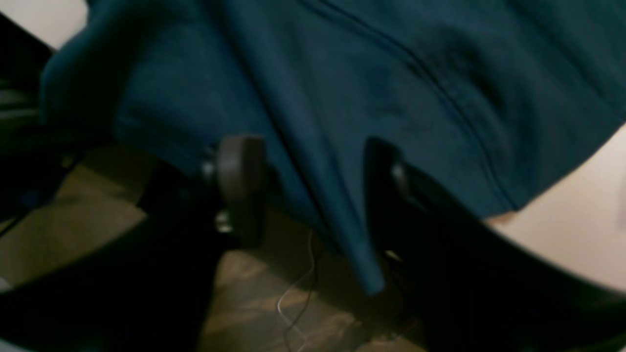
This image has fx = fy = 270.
Along the optical axis, pixel (284, 303) lies beyond pixel (81, 175) by 180 mm.
From the camera, pixel (31, 269) is more distant than pixel (604, 247) by 768 mm.
The camera is separated from pixel (129, 194) by 886 mm.
Pixel (624, 197) appears at a camera distance of 155 mm.
The estimated distance from pixel (333, 299) to pixel (31, 269) is 1097 mm.
A string stretched from pixel (81, 175) to pixel (284, 303) would measure 827 mm.
